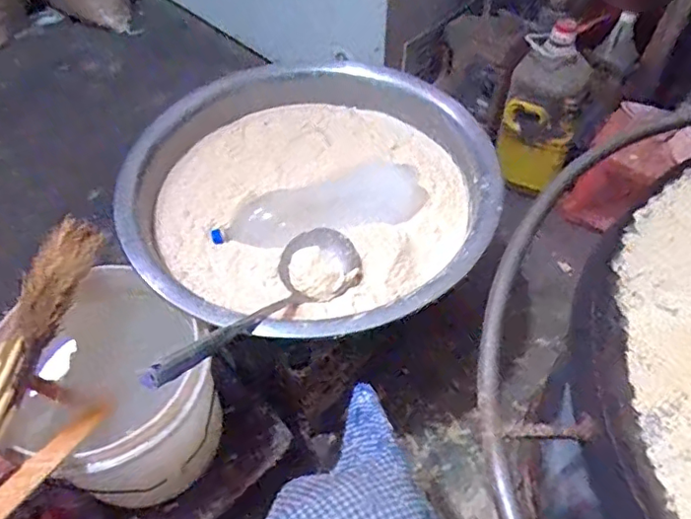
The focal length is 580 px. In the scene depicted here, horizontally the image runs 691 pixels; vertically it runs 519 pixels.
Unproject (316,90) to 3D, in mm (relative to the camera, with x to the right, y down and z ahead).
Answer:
(-53, -311, 1061)

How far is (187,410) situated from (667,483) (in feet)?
1.562

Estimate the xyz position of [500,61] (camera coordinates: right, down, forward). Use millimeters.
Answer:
(380, -486, 1423)

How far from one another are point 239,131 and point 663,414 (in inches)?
30.17

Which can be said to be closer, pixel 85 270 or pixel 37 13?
pixel 85 270

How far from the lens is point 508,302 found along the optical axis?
0.557 meters

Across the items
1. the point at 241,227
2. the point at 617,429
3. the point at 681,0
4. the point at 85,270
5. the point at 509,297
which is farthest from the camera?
the point at 681,0

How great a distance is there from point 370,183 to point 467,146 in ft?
0.505

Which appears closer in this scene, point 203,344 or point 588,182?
point 203,344

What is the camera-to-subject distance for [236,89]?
99.9 cm

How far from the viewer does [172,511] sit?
31.04 inches

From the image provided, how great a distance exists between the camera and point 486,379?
0.511 m

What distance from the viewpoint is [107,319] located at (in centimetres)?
74.0

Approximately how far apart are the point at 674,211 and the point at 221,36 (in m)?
1.404

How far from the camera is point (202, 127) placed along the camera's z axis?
983 millimetres

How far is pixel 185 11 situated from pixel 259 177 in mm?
980

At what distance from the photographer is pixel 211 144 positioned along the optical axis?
3.150 ft

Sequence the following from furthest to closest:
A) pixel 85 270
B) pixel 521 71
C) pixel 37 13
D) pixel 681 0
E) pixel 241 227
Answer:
pixel 37 13, pixel 521 71, pixel 681 0, pixel 241 227, pixel 85 270

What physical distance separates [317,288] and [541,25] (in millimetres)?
1038

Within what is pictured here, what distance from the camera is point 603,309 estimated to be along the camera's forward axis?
51.3 cm

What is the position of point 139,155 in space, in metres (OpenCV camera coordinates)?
(-0.326, -0.164, 0.905)

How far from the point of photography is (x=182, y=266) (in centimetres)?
82.0

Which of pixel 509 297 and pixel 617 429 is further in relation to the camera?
pixel 509 297
